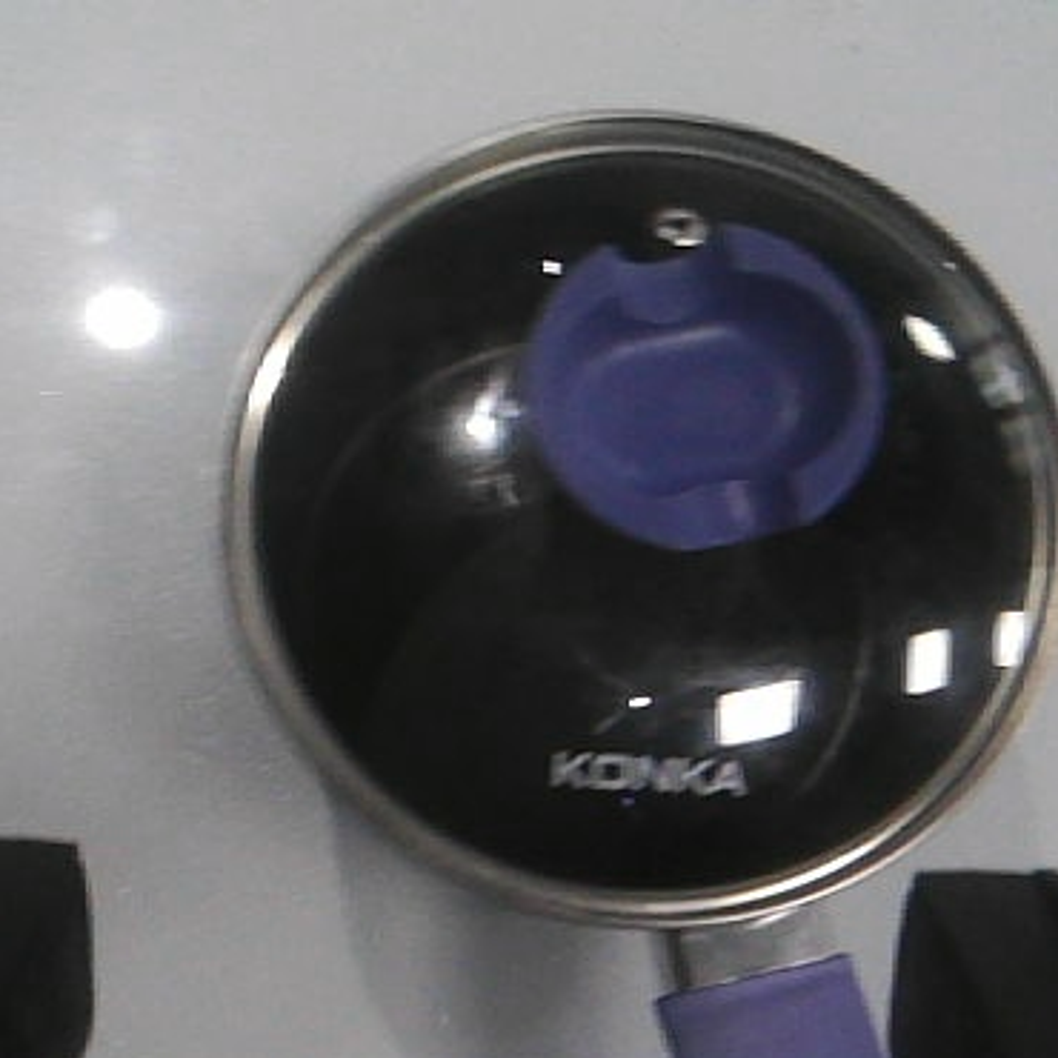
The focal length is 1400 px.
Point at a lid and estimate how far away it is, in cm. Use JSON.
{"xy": [653, 501], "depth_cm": 23.3}
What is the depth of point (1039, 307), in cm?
39.8
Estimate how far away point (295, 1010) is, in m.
0.334
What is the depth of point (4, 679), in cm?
35.0
